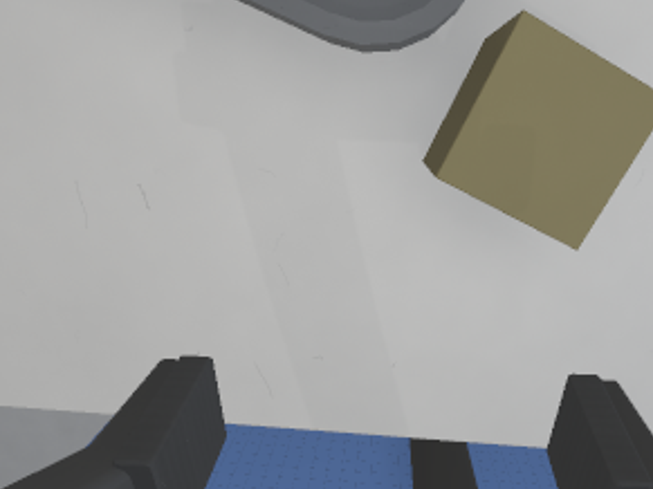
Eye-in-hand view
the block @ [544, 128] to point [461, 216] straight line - 74 millimetres
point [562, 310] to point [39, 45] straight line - 264 millimetres
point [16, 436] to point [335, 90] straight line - 1134 millimetres
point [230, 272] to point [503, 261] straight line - 134 millimetres
